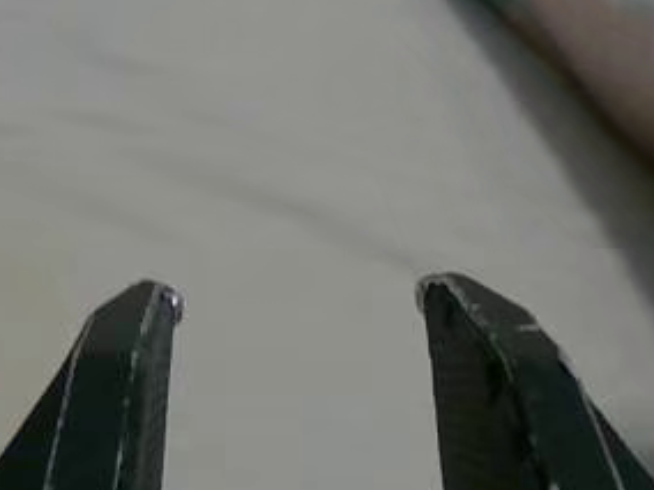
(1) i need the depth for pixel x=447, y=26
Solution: 452 millimetres
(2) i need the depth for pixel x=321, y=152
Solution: 342 millimetres
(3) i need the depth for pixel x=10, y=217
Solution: 264 millimetres
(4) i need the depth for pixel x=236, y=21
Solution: 382 millimetres
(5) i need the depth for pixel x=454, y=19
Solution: 461 millimetres
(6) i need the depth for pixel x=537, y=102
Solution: 434 millimetres
